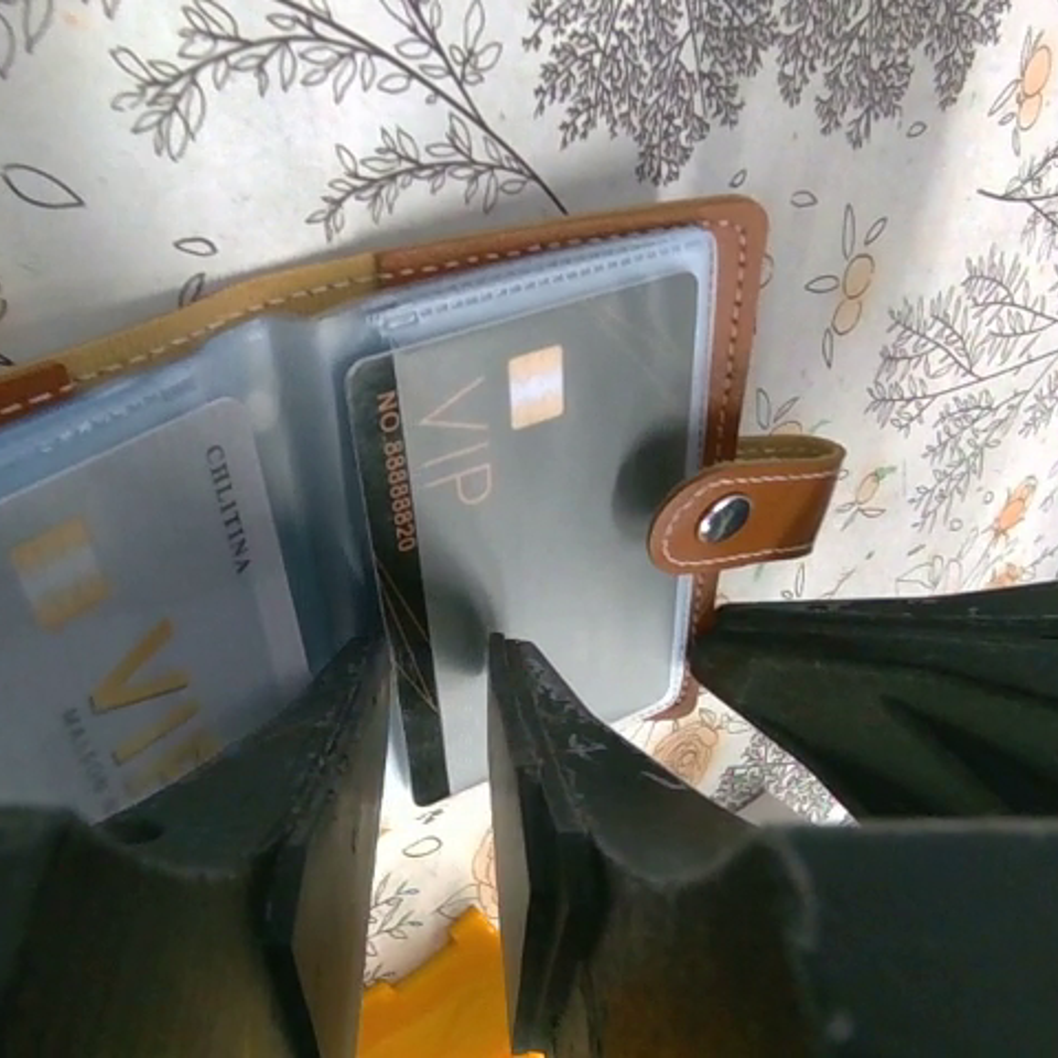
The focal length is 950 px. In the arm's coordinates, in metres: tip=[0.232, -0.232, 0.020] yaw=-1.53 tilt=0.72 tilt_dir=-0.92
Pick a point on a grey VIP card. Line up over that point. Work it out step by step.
Grey VIP card: at (545, 397)
Where the gripper would land: (442, 658)
Gap right in the image ≈ 0.013 m
Gap up in the image ≈ 0.043 m
Image right, in the arm's axes = (cos(yaw), sin(yaw)) = (cos(-1.53), sin(-1.53)) = (0.041, -0.999)
Image up, in the arm's axes = (-sin(yaw), cos(yaw)) = (0.999, 0.041)
Move = gap right · image right + gap up · image up = 0.013 · (0.041, -0.999) + 0.043 · (0.999, 0.041) = (0.043, -0.011) m
Goal = tip + move = (0.232, -0.232) + (0.043, -0.011) = (0.275, -0.243) m
Length of the move = √(0.043² + (-0.011)²) = 0.044 m
Lined up already (within 0.02 m)? 0.044 ≥ 0.02, so no
